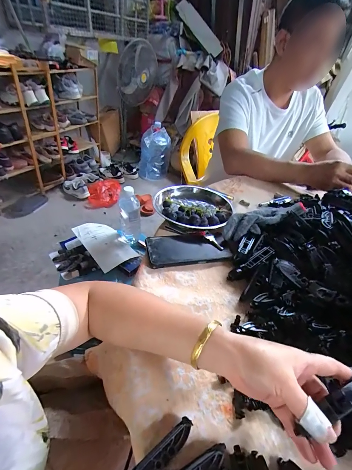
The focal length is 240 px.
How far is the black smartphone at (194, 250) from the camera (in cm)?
46.8
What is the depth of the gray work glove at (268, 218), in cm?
49.2
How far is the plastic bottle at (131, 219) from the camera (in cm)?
80.4
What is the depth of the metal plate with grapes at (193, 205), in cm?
55.9
